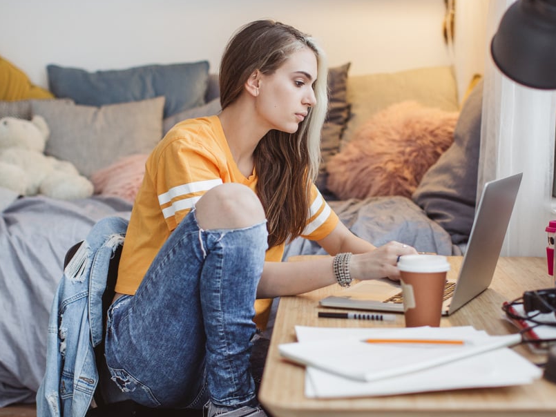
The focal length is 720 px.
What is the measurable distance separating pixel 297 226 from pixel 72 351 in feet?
1.74

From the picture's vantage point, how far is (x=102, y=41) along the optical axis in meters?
3.10

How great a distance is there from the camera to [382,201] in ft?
7.41

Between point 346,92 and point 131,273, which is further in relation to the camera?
point 346,92

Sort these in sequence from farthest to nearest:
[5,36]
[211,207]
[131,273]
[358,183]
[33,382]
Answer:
[5,36]
[358,183]
[33,382]
[131,273]
[211,207]

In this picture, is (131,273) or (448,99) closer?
(131,273)

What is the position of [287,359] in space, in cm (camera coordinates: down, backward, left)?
(17, -80, -1)

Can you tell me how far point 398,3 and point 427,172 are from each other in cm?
105

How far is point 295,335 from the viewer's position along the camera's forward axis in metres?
0.91

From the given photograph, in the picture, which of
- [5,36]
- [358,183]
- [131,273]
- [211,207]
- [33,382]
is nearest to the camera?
[211,207]

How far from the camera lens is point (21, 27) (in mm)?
3095

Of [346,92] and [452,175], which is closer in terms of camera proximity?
[452,175]

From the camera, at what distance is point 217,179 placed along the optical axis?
1.28 m

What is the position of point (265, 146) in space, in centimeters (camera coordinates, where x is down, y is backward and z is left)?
(-13, -155, 3)

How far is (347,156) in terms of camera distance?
2542 mm

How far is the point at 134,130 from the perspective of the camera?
2758 millimetres

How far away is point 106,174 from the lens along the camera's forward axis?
262 cm

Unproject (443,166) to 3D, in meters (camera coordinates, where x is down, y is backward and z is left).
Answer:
(-0.13, -2.15, -0.50)

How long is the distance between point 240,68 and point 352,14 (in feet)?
5.43

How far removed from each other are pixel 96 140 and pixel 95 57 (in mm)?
530

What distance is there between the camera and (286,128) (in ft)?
4.84

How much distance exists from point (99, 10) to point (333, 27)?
3.23 feet

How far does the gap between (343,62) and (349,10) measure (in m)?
0.22
